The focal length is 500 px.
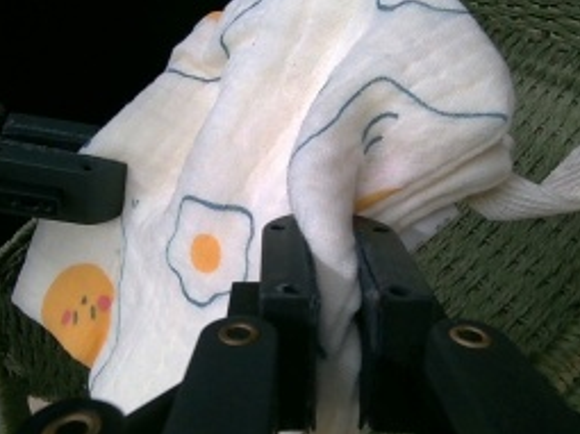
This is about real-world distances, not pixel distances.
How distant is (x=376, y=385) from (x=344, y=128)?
0.160 ft

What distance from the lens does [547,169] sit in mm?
291

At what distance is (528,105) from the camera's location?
12.64 inches

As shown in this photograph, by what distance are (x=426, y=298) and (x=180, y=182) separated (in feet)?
0.256

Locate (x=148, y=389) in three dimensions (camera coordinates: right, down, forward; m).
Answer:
(-0.035, 0.042, 0.120)

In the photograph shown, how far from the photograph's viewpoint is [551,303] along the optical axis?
0.251 meters

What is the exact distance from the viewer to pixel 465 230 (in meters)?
0.294

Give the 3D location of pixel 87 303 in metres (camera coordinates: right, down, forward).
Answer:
(-0.070, 0.030, 0.168)

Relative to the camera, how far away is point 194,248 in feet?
0.392

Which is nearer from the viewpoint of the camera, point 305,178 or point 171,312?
point 305,178

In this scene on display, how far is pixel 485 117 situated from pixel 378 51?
0.025m

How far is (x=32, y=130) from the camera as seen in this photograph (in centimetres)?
15.8

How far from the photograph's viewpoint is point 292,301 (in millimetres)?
75

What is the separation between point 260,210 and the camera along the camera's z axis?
111 mm

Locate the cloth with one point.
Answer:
(294, 117)

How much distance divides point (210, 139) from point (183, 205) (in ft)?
0.060

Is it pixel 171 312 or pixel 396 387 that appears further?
pixel 171 312

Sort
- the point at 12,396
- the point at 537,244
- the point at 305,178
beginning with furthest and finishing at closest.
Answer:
the point at 537,244 → the point at 12,396 → the point at 305,178
